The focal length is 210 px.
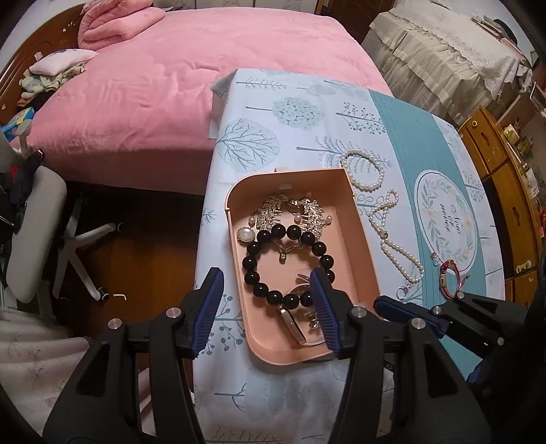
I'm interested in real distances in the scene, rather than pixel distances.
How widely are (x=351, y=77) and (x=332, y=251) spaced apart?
739 mm

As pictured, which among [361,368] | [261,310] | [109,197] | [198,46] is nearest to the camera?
[361,368]

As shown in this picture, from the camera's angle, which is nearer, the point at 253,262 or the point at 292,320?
the point at 292,320

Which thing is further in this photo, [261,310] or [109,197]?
[109,197]

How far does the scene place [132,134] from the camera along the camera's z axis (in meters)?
0.471

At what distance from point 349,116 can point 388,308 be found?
33.2 cm

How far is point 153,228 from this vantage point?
86.7cm

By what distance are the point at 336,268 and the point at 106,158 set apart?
0.692 metres

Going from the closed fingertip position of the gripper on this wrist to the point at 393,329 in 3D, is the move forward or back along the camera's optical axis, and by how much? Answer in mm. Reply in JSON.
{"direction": "back", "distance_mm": 63}

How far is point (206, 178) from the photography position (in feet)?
2.004

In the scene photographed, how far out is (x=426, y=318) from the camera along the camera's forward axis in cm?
9.3

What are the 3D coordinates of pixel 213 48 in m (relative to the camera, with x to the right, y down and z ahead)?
(-0.226, -0.691, 0.650)

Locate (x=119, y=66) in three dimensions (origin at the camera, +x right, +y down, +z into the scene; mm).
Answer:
(-683, -686, 596)

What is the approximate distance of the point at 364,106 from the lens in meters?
0.358

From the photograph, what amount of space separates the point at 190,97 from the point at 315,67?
0.470 m

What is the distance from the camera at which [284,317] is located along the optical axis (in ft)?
0.574

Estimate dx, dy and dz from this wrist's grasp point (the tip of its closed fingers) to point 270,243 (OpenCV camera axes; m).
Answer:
(0.003, -0.005, 0.092)

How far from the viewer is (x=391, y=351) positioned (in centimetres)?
6.4

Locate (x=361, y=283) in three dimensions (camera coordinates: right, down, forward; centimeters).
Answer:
(9.9, 7.3, 19.8)

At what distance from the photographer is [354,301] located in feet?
0.669

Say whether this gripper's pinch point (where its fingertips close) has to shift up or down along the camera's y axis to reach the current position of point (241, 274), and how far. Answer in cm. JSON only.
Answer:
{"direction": "down", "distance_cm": 2.6}

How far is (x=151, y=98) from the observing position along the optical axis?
49.9cm

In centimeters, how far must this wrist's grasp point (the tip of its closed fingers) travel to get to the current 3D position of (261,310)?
8.9

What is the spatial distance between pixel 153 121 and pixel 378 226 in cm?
58.0

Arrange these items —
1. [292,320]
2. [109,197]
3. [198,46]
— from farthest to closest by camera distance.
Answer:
[109,197] → [198,46] → [292,320]

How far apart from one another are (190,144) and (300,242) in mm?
417
